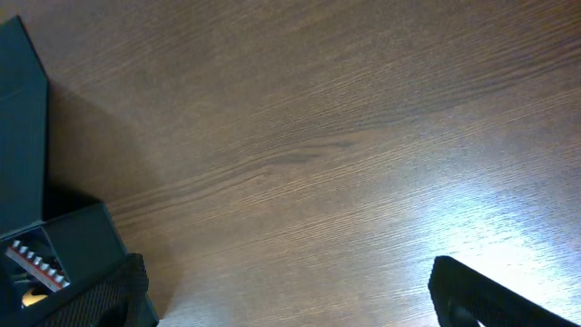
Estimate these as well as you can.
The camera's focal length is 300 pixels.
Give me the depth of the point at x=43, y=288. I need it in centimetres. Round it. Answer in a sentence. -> Measured from the camera, the point at x=43, y=288 is 39 cm away.
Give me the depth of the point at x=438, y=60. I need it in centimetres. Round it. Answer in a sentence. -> Measured from the camera, the point at x=438, y=60 is 30 cm away.
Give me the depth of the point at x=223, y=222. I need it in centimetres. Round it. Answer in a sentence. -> Measured from the camera, the point at x=223, y=222 is 36 cm away.
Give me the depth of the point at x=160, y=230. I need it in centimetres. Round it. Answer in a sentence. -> Measured from the camera, the point at x=160, y=230 is 37 cm away.
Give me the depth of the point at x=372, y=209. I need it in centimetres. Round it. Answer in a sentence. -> Measured from the camera, the point at x=372, y=209 is 33 cm away.
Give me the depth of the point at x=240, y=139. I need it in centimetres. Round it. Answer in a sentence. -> Measured from the camera, the point at x=240, y=139 is 34 cm away.
